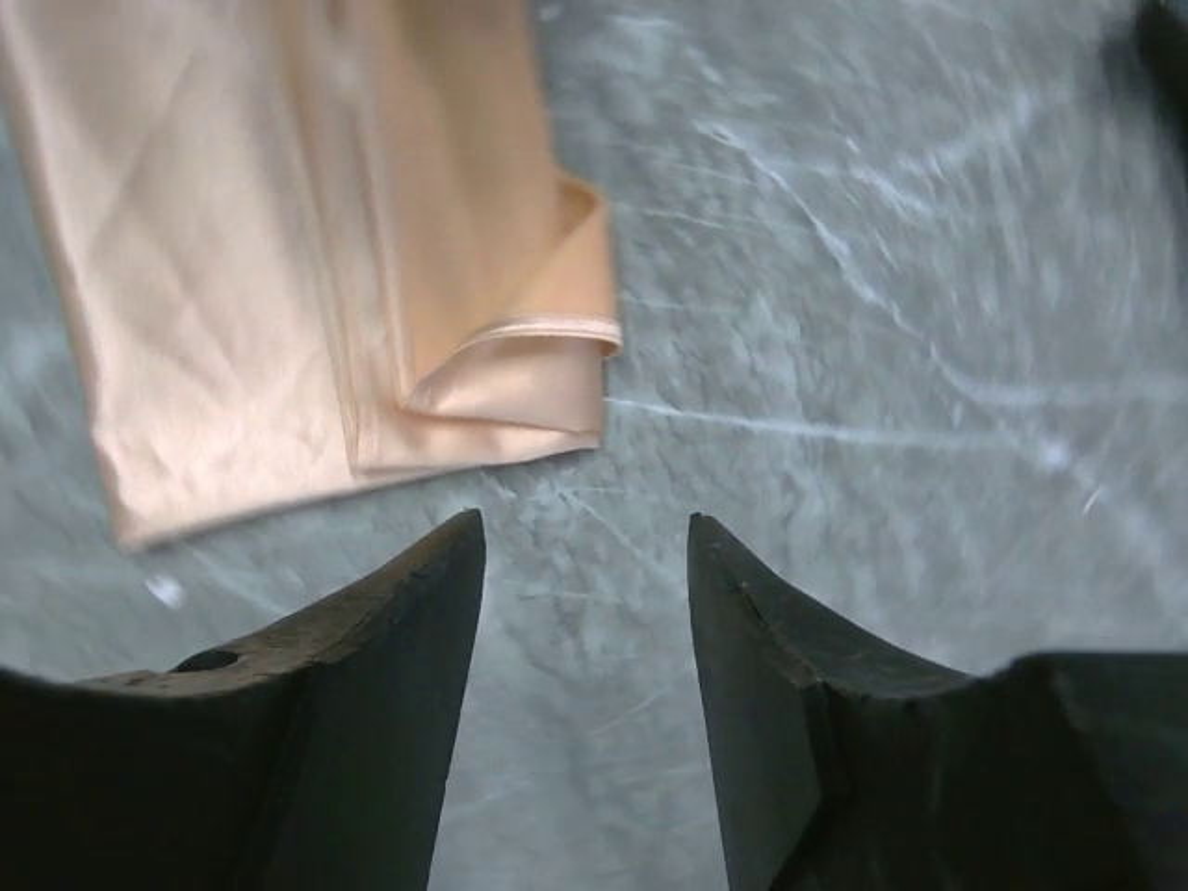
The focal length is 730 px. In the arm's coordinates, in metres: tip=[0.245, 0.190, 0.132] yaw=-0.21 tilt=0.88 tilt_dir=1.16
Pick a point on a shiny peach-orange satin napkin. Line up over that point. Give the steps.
Shiny peach-orange satin napkin: pixel (327, 251)
Going straight down, the gripper lands at: (519, 484)
Offset right in the image: about -0.065 m
Offset up in the image: about 0.080 m
Image right, in the arm's axes = (cos(yaw), sin(yaw)) = (cos(-0.21), sin(-0.21)) = (0.978, -0.208)
Image up, in the arm's axes = (-sin(yaw), cos(yaw)) = (0.208, 0.978)
Move = offset right * image right + offset up * image up = -0.065 * (0.978, -0.208) + 0.080 * (0.208, 0.978) = (-0.047, 0.092) m
Goal = tip + move = (0.245, 0.190) + (-0.047, 0.092) = (0.198, 0.282) m
Distance to move = sqrt((-0.047)^2 + 0.092^2) = 0.103 m
Lined up to begin with (within 0.02 m)? 0.103 >= 0.02, so no
